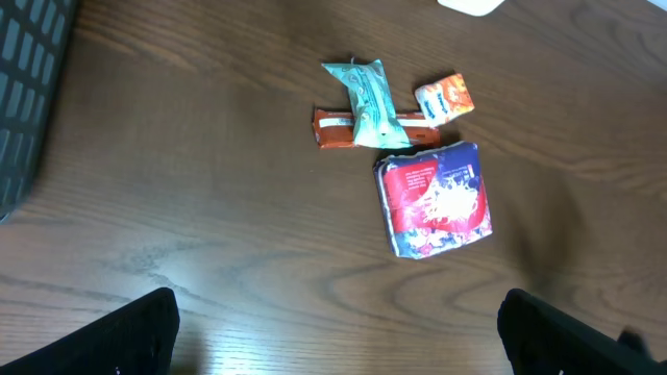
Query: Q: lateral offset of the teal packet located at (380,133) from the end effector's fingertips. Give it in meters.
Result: right by 0.050 m
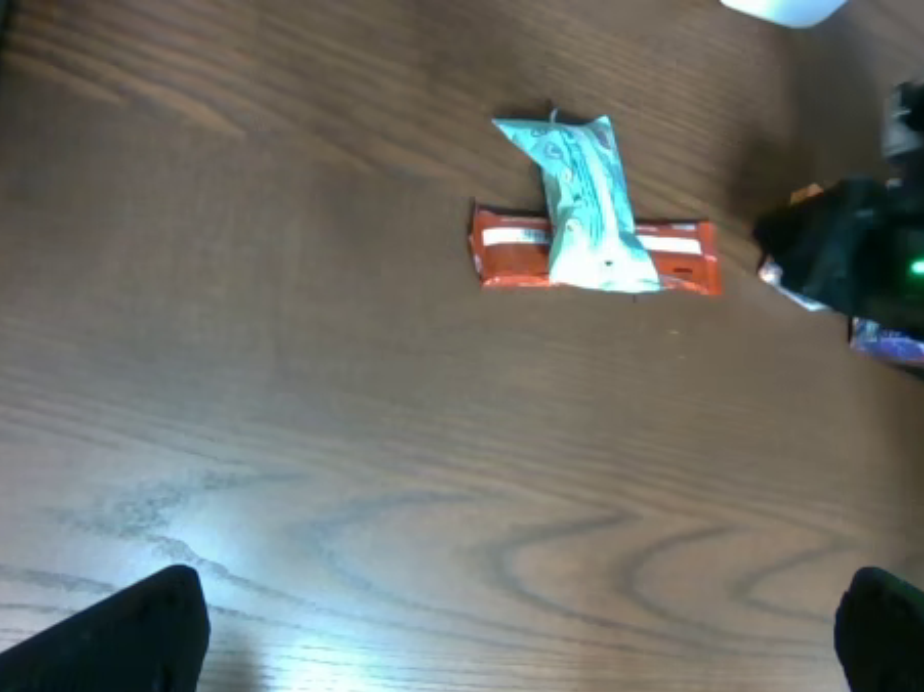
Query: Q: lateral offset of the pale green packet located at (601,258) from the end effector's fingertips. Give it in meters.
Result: right by 0.048 m
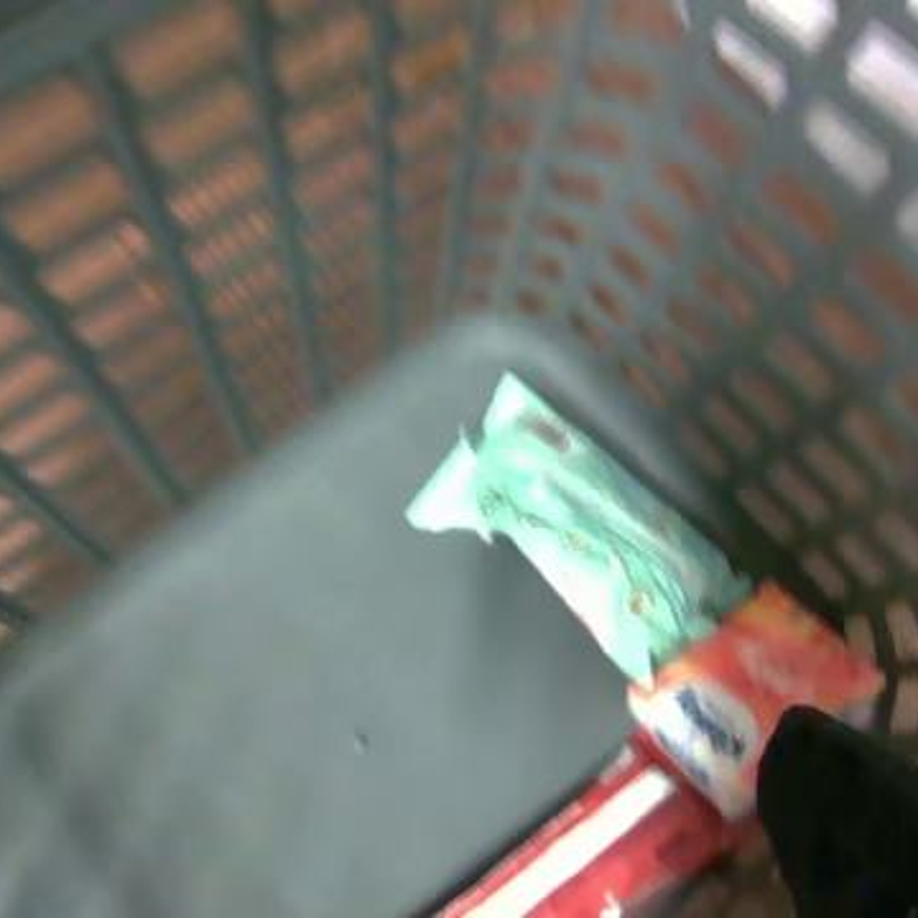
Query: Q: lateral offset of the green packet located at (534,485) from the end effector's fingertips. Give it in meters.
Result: right by 0.066 m
